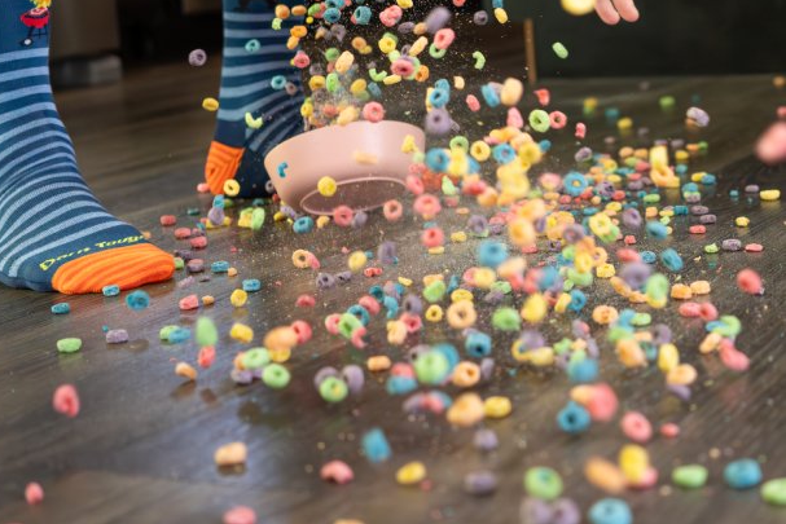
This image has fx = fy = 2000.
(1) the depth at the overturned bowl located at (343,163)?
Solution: 1.84 m
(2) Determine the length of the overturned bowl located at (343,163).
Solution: 0.14 m
